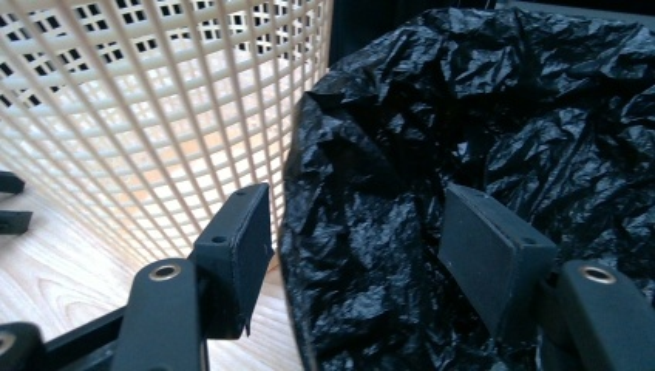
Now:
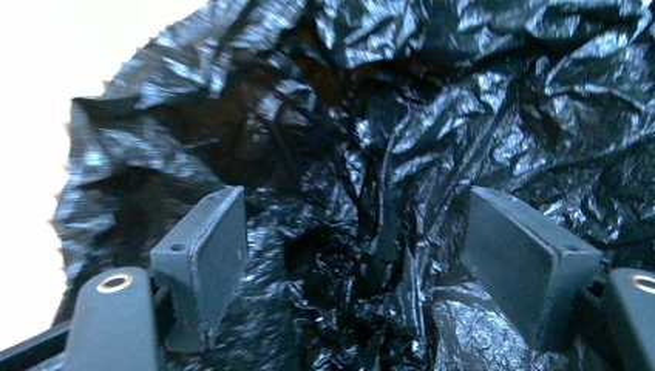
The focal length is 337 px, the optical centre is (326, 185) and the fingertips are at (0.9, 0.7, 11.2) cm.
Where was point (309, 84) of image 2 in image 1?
[430, 107]
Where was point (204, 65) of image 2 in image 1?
[377, 81]
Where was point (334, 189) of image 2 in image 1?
[431, 202]
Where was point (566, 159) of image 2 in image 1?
[645, 177]
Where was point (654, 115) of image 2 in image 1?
out of view
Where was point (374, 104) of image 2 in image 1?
[468, 131]
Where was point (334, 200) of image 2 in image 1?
[430, 212]
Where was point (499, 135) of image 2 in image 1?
[577, 161]
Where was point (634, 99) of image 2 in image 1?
out of view
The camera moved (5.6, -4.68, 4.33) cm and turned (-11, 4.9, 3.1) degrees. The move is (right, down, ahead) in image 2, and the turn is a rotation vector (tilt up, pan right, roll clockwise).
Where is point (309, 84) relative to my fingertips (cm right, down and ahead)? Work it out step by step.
Match in image 1: (430, 107)
Lens distortion: small
Without the rotation = (430, 107) rotated by (11, -4.9, -3.1) degrees = (399, 32)
Shift in x = 399 - 309 = 90 px
Pixels from centre = 399 - 326 = 73 px
Depth = (focal length * move right - pixels from centre * move ahead) / shift = (337 * 5.6 - 73 * 4.33) / 90 = (1887.2 - 316.09) / 90 = 1571.11 / 90 = 17.5 cm
Right of the camera = (x - centre x) * depth / focal length = (309 - 326) * 17.5 / 337 = -0.9 cm
Down from the camera = (y - centre y) * depth / focal length = (84 - 185) * 17.5 / 337 = -5.2 cm
Offset = (right, down, depth) - fingertips = (-0.9, -5.2, 17.5) - (0.9, 0.7, 11.2) = (-1.8, -5.9, 6.3) cm
Between the fingers? no
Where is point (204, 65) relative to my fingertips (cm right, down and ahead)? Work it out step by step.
Match in image 1: (377, 81)
Lens distortion: small
Without the rotation = (377, 81) rotated by (11, -4.9, -3.1) degrees = (343, 4)
Shift in x = 343 - 204 = 139 px
Pixels from centre = 343 - 326 = 17 px
Depth = (focal length * move right - pixels from centre * move ahead) / shift = (337 * 5.6 - 17 * 4.33) / 139 = (1887.2 - 73.61) / 139 = 1813.59 / 139 = 13.0 cm
Right of the camera = (x - centre x) * depth / focal length = (204 - 326) * 13.0 / 337 = -4.7 cm
Down from the camera = (y - centre y) * depth / focal length = (65 - 185) * 13.0 / 337 = -4.6 cm
Offset = (right, down, depth) - fingertips = (-4.7, -4.6, 13.0) - (0.9, 0.7, 11.2) = (-5.6, -5.3, 1.8) cm
Between the fingers? no
